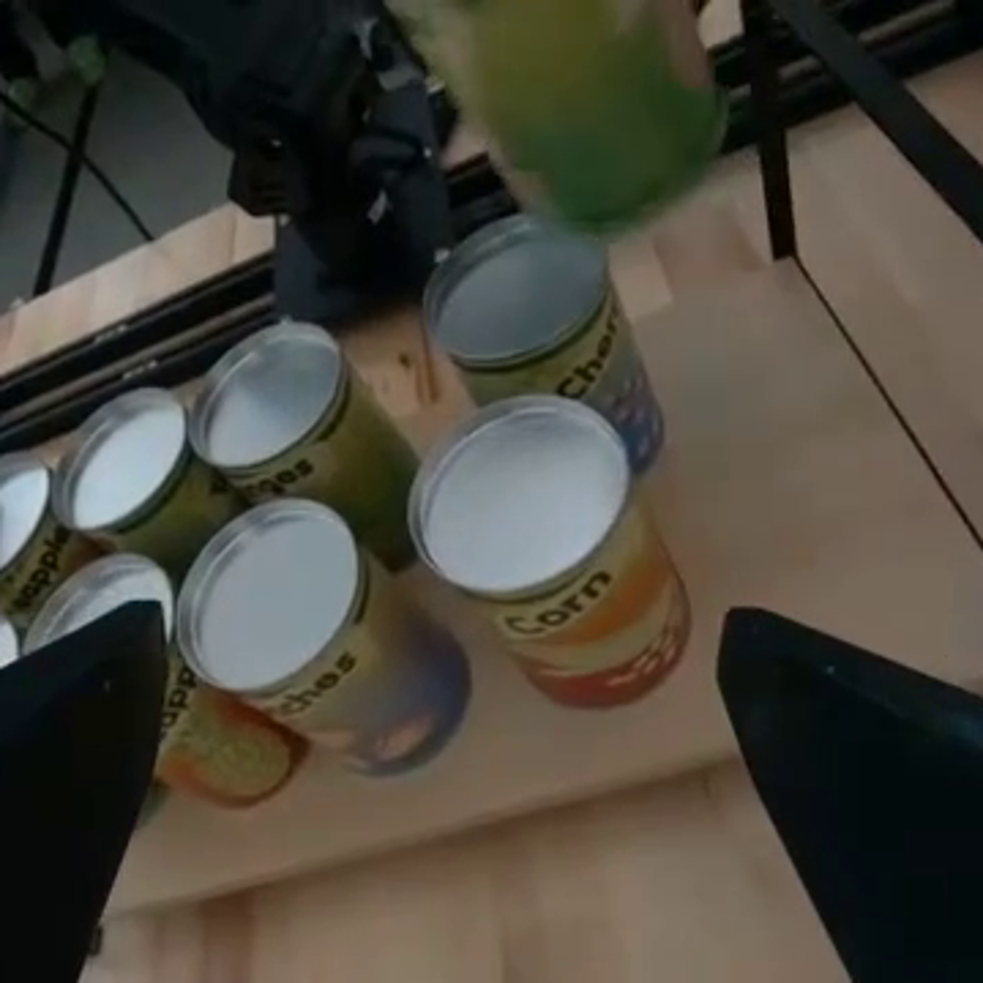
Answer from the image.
(1) Going to the corn can at 533,531 after the silver lid at 266,596, would the gripper head right or left?
Solution: Right
(2) If the picture were rotated 90 degrees to the left, would the silver-lidded can at 522,312 sit above or below the silver lid at 266,596?
Solution: Above
(3) Reading the image from its top edge downward, does the silver-lidded can at 522,312 come after the silver lid at 266,596?
Solution: No
